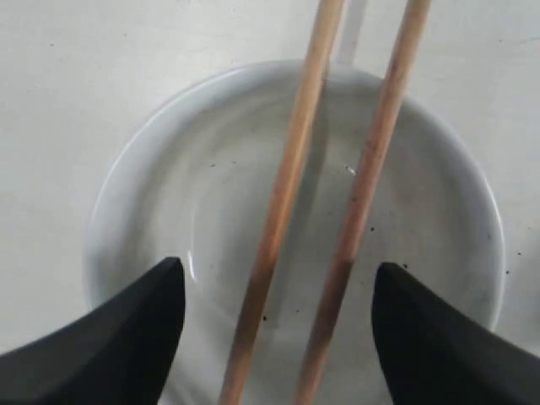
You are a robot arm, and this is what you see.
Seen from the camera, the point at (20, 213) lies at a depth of 0.184 m.
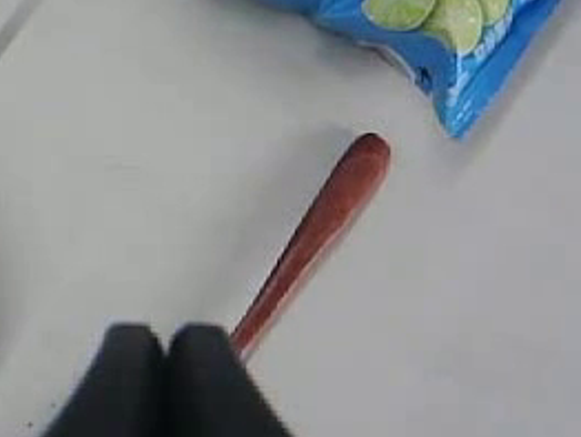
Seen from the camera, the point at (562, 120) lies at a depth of 0.428 m.
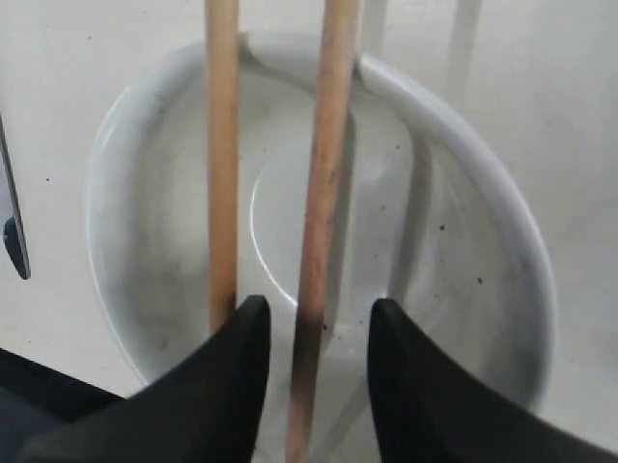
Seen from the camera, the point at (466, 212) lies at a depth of 0.135 m.
